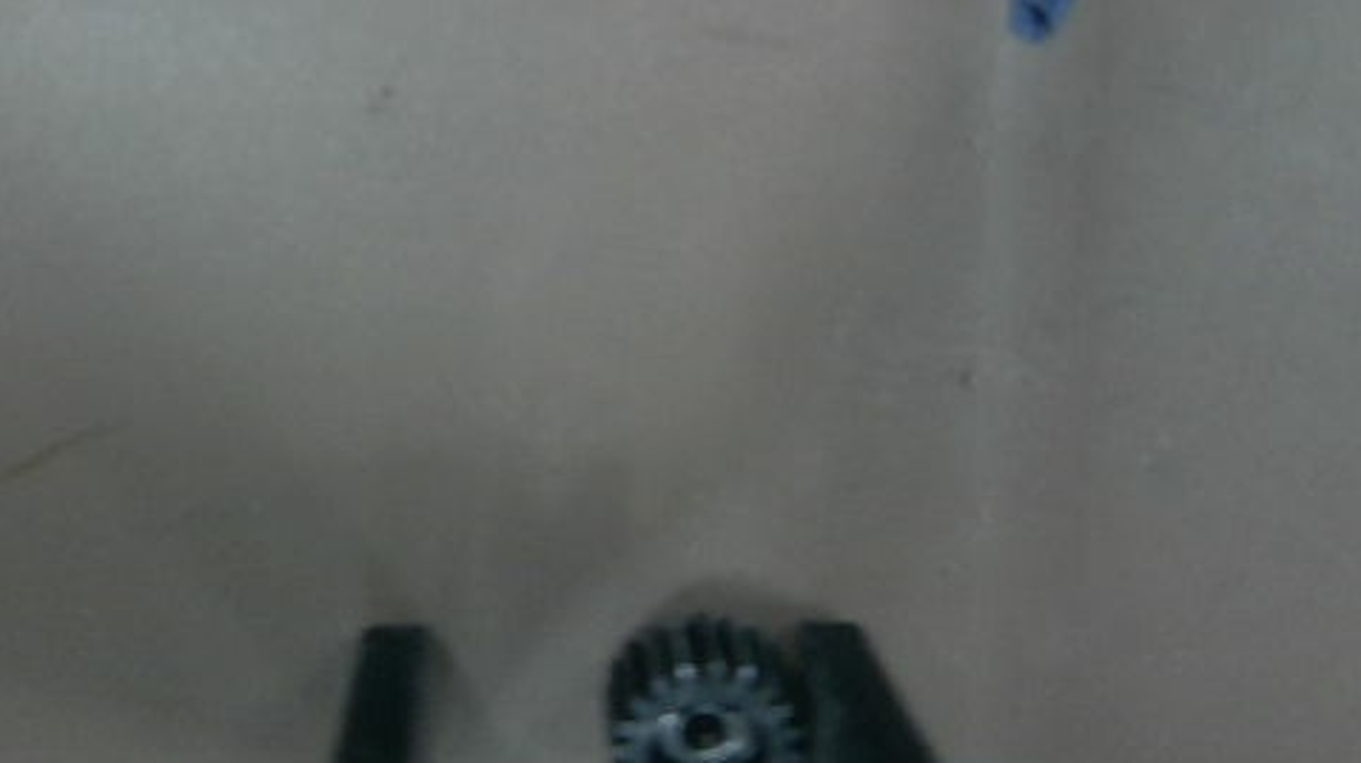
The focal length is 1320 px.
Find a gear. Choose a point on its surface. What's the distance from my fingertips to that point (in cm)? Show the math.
Where the fingertips would meet: at (608, 699), depth ≈ 16.0 cm
Gear: at (704, 718), depth ≈ 14.5 cm
Ahead = object depth - fingertip depth = 14.5 - 16.0 = -1.5 cm
Right of the fingertips ≈ 1.0 cm
Down from the fingertips ≈ -0.3 cm
Distance = √(ahead² + right² + down²) = √((-1.5)² + 1.0² + (-0.3)²) = 1.8 cm
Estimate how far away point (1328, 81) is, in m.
0.136
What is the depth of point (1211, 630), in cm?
15.2
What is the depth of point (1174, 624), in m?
0.151
